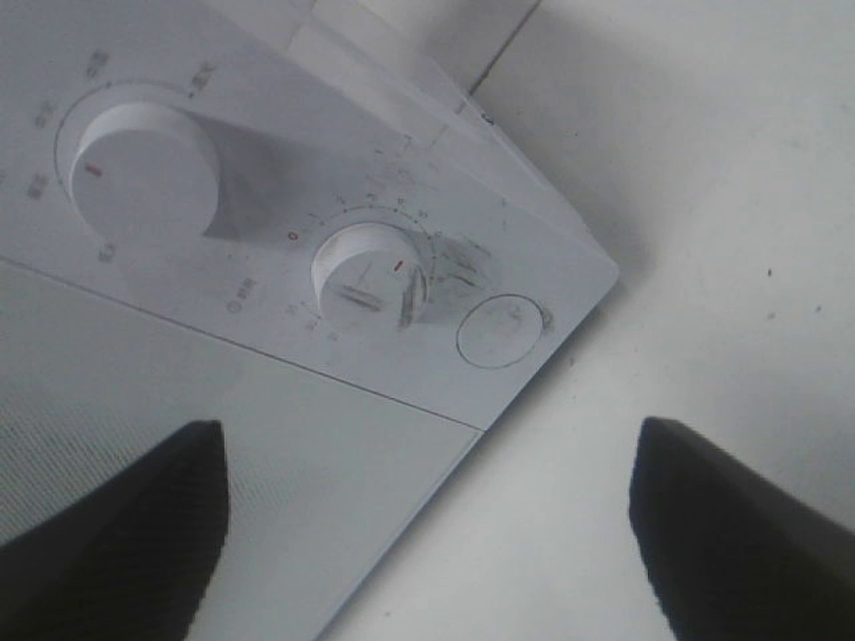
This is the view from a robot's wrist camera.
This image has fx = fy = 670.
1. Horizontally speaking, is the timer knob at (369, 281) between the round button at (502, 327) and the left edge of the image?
yes
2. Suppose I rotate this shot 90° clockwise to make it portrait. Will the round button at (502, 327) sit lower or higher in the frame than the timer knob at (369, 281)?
lower
